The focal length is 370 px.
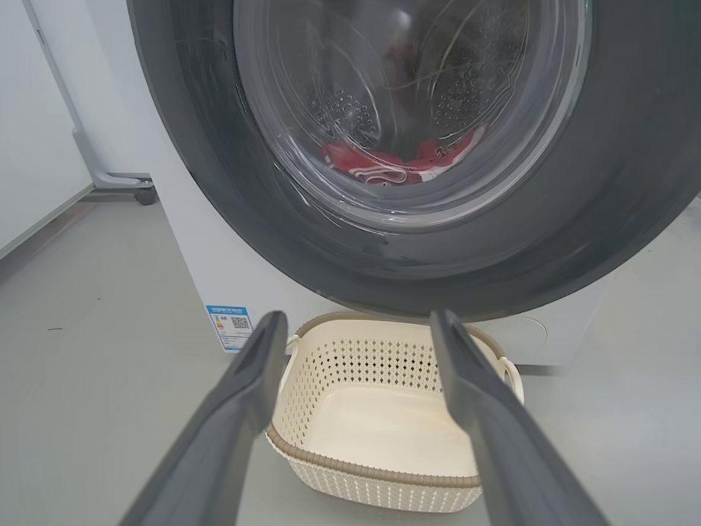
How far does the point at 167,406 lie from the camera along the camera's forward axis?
591mm

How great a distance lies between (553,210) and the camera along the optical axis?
380mm

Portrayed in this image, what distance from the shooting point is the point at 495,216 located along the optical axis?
1.319 feet

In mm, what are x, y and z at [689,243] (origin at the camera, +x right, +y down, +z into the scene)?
(888, -52, 927)

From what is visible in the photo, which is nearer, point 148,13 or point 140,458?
point 148,13

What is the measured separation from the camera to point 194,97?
1.225ft

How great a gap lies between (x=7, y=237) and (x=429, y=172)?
3.364 ft

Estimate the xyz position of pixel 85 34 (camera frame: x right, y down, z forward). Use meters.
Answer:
(-0.652, -0.564, 0.897)

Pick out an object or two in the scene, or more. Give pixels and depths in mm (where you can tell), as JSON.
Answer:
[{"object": "door", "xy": [623, 180]}, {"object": "clothes", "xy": [389, 163], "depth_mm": 471}, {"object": "basket", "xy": [367, 474], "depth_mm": 343}]

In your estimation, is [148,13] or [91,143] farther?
[91,143]

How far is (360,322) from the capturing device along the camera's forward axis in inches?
21.11

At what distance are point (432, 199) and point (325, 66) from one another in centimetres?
19.4

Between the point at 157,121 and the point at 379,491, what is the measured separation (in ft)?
1.543

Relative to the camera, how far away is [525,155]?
15.33 inches

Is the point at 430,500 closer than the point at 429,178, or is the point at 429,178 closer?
the point at 430,500

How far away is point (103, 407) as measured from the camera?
591 millimetres

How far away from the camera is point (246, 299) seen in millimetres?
564

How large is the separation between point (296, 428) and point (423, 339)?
0.713ft
